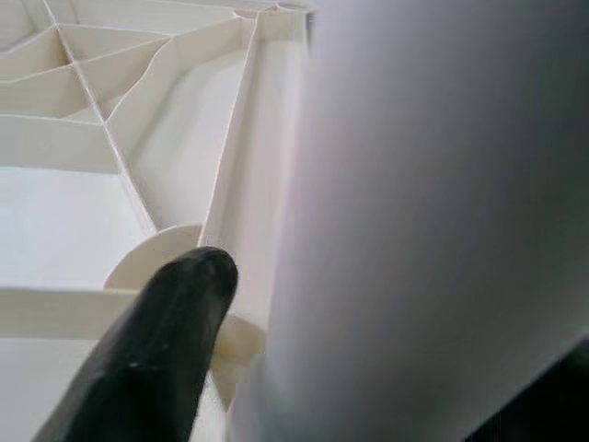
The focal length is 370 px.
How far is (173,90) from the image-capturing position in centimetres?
29.4

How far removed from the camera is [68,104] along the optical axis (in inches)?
9.74

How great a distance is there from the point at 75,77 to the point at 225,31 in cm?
17.1

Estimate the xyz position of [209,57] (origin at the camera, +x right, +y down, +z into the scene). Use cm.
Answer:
(-8.2, -15.2, 36.1)

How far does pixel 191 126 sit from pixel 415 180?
9.01 inches

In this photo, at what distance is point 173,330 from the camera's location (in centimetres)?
5.2

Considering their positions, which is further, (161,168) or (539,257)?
(161,168)

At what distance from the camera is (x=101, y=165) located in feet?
0.686

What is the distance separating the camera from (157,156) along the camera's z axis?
21.8 centimetres

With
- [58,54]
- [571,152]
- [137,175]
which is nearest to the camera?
[571,152]

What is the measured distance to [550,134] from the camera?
0.041 meters

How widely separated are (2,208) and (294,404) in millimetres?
178

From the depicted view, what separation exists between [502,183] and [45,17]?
0.465 meters

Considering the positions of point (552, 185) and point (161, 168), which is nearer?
point (552, 185)

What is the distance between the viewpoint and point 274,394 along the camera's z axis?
6.6 centimetres

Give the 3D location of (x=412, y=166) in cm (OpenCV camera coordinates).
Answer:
(1.5, -0.6, 4.8)

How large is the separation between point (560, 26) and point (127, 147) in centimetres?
21.3

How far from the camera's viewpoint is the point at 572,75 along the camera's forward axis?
0.143ft

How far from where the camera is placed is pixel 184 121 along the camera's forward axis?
0.841 ft

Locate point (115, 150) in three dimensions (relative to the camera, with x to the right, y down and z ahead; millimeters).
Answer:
(-101, -36, 210)

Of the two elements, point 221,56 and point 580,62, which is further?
point 221,56

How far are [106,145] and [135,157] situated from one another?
0.055 feet

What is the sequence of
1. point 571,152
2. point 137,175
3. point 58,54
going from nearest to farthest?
point 571,152 → point 137,175 → point 58,54
